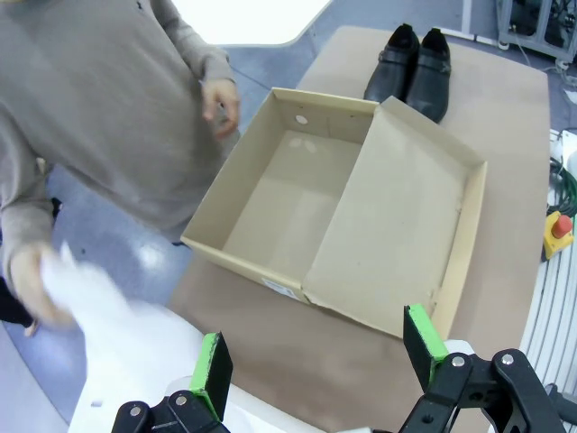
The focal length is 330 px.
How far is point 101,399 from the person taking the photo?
429 mm

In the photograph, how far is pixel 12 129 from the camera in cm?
38.6

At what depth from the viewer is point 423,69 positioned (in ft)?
1.879

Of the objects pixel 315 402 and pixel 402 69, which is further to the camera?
pixel 402 69

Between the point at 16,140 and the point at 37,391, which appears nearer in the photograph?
the point at 16,140

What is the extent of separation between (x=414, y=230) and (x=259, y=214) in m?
0.285

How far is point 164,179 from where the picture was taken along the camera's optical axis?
636mm

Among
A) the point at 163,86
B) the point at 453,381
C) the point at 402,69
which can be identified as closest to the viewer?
the point at 453,381

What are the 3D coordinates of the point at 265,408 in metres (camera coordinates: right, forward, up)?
(-0.033, 0.418, -0.268)

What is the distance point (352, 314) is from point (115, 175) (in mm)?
489

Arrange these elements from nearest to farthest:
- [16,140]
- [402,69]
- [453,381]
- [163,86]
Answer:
[453,381]
[16,140]
[163,86]
[402,69]

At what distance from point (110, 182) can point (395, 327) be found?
22.31 inches

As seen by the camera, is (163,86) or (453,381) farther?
(163,86)

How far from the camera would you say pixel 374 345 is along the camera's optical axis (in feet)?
1.522

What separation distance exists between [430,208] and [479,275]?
0.452 feet

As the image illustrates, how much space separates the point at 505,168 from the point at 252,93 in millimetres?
1884

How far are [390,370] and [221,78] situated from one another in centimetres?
58.5

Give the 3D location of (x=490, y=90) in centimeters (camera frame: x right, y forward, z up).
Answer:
(46.1, 60.5, 29.8)

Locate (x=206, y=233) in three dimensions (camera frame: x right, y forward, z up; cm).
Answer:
(-14.0, 54.9, -2.0)

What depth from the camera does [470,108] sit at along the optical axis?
0.598m

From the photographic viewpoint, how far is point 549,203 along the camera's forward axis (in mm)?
571

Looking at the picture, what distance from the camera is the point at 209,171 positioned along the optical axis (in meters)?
0.722

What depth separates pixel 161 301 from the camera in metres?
1.666
